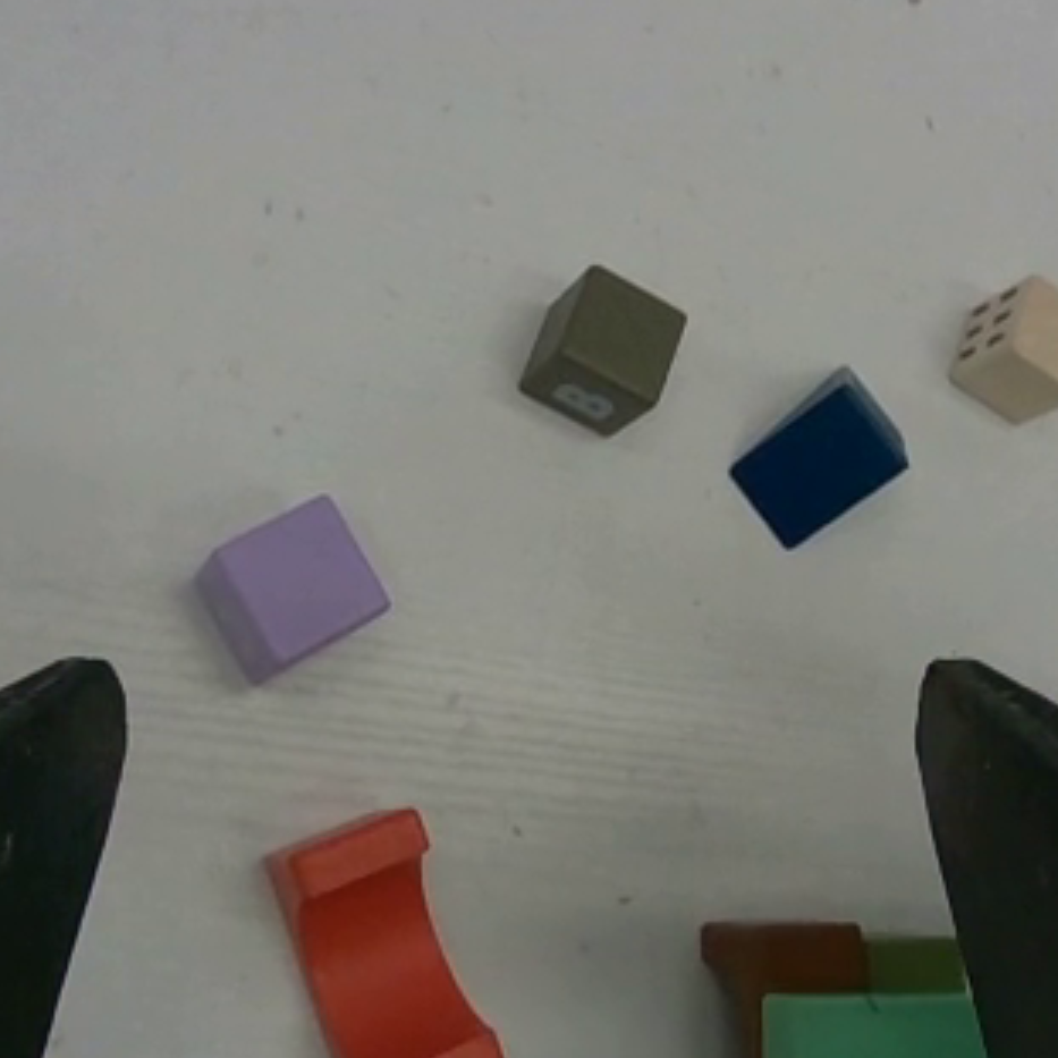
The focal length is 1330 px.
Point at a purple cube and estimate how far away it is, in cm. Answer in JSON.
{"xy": [290, 583], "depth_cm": 28.6}
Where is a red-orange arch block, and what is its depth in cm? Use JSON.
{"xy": [409, 1042], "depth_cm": 28.3}
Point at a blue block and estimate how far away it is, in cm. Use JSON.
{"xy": [835, 454], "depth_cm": 36.4}
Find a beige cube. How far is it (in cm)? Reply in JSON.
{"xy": [1029, 345], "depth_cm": 38.9}
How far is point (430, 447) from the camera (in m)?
0.34
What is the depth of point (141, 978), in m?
0.28
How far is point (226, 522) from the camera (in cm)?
31.3
